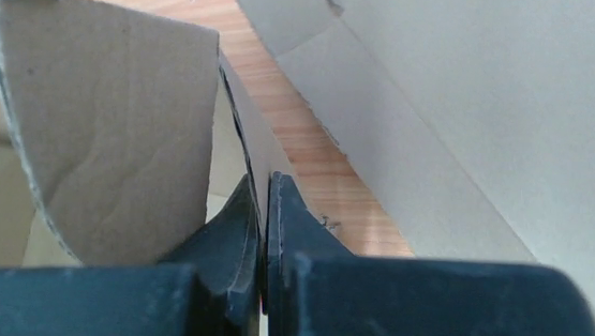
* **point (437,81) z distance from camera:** 0.309 metres
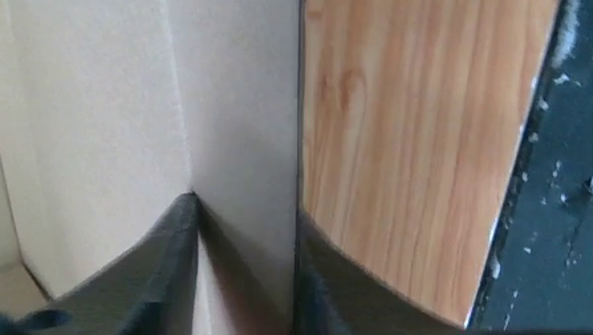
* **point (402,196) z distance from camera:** 0.208 metres
